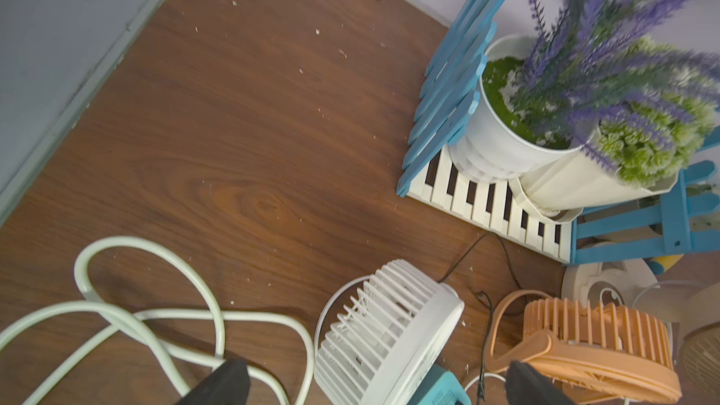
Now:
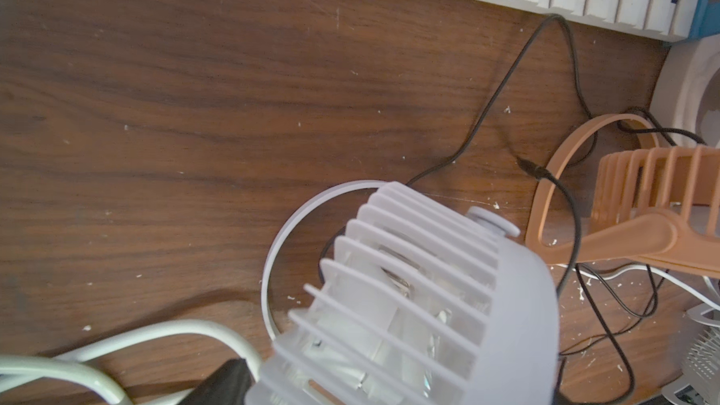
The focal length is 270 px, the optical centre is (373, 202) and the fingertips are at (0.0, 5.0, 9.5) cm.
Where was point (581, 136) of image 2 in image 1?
[514, 295]
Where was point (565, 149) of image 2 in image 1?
[505, 300]
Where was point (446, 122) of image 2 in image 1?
[436, 263]
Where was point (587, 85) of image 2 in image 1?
[517, 271]
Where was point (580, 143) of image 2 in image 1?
[513, 298]
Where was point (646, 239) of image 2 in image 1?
[538, 344]
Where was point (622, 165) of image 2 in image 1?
[534, 309]
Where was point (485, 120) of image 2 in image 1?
[457, 269]
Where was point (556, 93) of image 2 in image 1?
[499, 269]
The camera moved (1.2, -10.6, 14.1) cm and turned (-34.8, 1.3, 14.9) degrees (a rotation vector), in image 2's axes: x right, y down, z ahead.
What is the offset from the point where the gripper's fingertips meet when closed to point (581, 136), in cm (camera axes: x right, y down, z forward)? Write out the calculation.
In image 1: (514, 295)
Lens distortion: small
Corrected for the turn = (514, 295) rotated by (34.8, -1.3, -14.9) degrees = (507, 88)
Parallax in x = 507 - 581 = -74 px
Pixels from centre = 507 - 373 = 134 px
Depth = (focal length * move right - pixels from centre * move ahead) / parallax = (270 * 1.2 - 134 * 14.1) / (-74) = (324 - 1889.4) / (-74) = -1565.4 / (-74) = 21.2 cm
Right of the camera ~ 16.3 cm
Down from the camera ~ -4.9 cm
From the fingertips = (right, down, depth) - fingertips = (16.3, -4.9, 21.2) - (0.0, 5.0, 9.5) = (16.3, -9.9, 11.7) cm
Between the fingers? no
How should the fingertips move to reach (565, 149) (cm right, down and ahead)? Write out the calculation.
In image 1: (505, 300)
Lens distortion: small
Corrected for the turn = (505, 300) rotated by (34.8, -1.3, -14.9) degrees = (497, 95)
Parallax in x = 497 - 565 = -68 px
Pixels from centre = 497 - 373 = 124 px
Depth = (focal length * move right - pixels from centre * move ahead) / parallax = (270 * 1.2 - 124 * 14.1) / (-68) = (324 - 1748.4) / (-68) = -1424.4 / (-68) = 20.9 cm
Right of the camera ~ 14.8 cm
Down from the camera ~ -3.9 cm
From the fingertips = (right, down, depth) - fingertips = (14.8, -3.9, 20.9) - (0.0, 5.0, 9.5) = (14.8, -8.9, 11.4) cm
Between the fingers? no
